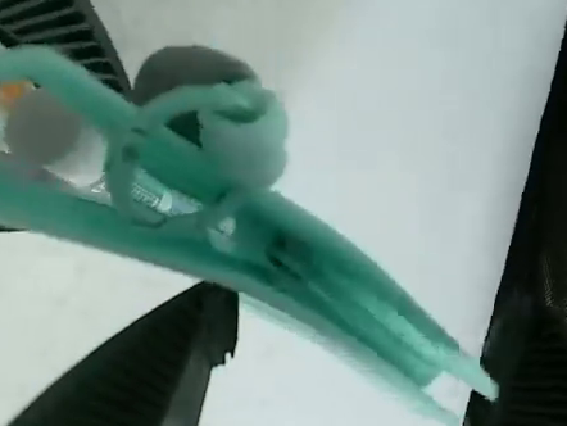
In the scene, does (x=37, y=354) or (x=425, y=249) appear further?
(x=425, y=249)

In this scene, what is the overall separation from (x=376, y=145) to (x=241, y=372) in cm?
18.1

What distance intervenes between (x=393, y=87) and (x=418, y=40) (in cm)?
3.9

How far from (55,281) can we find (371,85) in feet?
0.78

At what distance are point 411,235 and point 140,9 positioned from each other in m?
0.27

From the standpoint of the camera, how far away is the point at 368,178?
419mm

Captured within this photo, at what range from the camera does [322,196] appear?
15.63 inches

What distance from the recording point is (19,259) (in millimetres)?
284

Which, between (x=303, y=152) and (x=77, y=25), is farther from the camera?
(x=303, y=152)

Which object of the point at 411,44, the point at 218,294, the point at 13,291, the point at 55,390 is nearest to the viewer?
the point at 55,390

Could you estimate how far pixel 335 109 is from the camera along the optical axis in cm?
38.6

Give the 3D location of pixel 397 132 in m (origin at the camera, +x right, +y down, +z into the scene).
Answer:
(0.082, -0.058, 0.424)

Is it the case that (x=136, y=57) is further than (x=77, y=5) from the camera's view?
Yes

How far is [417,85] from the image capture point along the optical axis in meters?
0.42

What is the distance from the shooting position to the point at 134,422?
0.09 metres

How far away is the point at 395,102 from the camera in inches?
16.38

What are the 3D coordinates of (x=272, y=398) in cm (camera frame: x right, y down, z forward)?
(-0.8, 12.9, 41.4)

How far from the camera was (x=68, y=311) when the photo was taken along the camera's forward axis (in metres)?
0.31

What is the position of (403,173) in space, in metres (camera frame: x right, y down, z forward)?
(0.089, -0.029, 0.439)

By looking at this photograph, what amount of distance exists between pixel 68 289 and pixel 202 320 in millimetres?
211

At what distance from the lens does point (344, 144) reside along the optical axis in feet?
1.30

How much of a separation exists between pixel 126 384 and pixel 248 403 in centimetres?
32.2

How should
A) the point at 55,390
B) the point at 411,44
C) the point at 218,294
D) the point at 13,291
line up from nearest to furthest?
the point at 55,390
the point at 218,294
the point at 13,291
the point at 411,44
